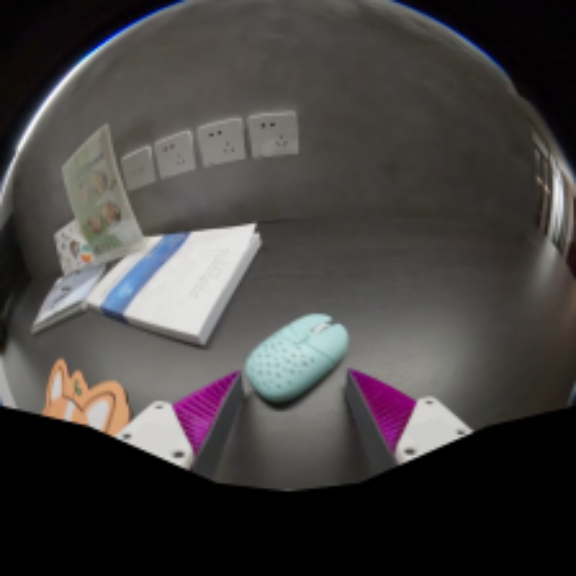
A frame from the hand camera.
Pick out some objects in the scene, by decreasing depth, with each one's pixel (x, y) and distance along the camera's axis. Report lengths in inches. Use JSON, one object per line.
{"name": "white wall socket", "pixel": [137, 168], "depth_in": 14.0}
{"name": "white wall socket", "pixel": [173, 155], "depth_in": 14.0}
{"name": "white wall socket", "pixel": [222, 142], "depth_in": 13.8}
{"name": "white wall socket", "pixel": [271, 135], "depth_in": 13.7}
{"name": "white book", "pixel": [178, 286], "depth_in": 11.3}
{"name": "mint green computer mouse", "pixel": [291, 361], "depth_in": 7.1}
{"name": "white wall socket", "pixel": [158, 430], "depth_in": 2.8}

